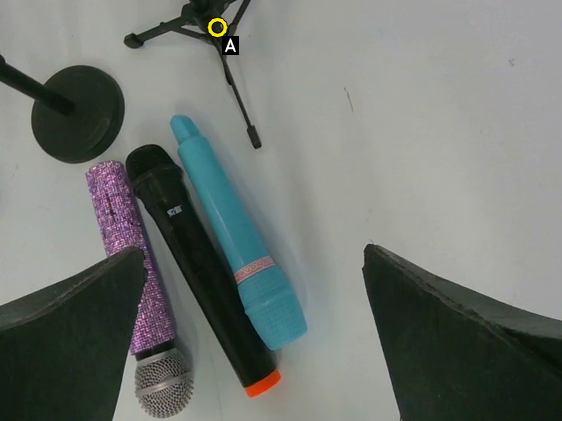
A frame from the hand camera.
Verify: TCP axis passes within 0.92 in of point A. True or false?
False
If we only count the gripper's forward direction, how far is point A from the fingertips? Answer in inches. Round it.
10 in
